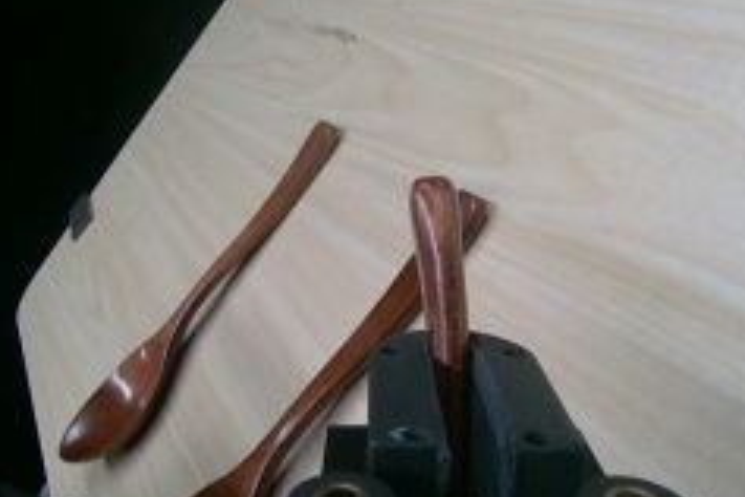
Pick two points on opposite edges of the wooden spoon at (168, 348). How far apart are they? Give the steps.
Real size ≈ 17.5 cm
Edges: (75, 461), (338, 144)
Apparent size = √((338 − 75)² + (461 − 144)²) = 412 px
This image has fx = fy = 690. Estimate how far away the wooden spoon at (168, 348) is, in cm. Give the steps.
Distance = focal length × real size / apparent size = 690 × 17.5 / 412 = 29.3 cm
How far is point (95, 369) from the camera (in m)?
0.35
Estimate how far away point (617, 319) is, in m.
0.17
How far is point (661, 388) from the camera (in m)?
0.15
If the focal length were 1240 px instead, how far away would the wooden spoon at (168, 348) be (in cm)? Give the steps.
Distance = focal length × real size / apparent size = 1240 × 17.5 / 412 = 52.7 cm
